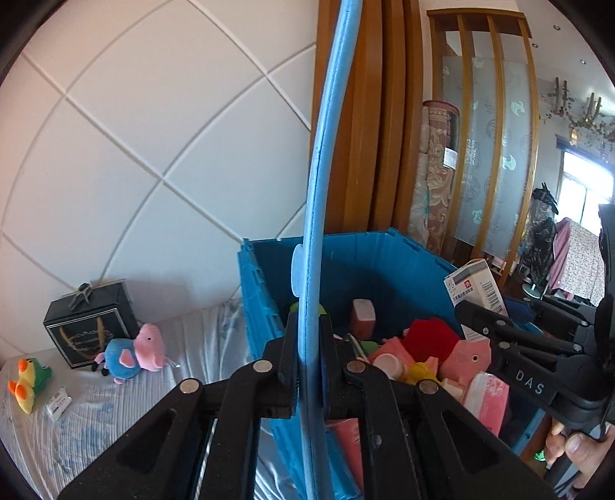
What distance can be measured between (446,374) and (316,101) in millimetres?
743

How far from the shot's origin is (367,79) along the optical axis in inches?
21.72

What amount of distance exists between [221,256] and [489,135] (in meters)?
1.429

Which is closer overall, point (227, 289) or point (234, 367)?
point (234, 367)

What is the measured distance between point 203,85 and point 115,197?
37.1cm

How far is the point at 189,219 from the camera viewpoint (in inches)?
23.56

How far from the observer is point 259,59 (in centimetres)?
49.3

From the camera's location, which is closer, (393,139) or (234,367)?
(234,367)

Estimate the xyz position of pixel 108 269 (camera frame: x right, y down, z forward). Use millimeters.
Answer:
(-557, 27, 494)

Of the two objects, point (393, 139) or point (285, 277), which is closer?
point (285, 277)

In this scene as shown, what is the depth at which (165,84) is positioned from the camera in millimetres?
394

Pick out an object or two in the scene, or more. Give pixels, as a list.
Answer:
- black gift box [90,325]

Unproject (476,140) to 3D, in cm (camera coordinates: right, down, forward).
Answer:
(94.5, -66.0, 93.9)

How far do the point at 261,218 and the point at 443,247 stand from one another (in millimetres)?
1073

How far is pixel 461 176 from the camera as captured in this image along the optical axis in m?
1.039

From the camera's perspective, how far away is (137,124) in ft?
1.323

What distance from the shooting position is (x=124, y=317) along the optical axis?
45.9 cm

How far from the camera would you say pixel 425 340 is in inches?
15.30
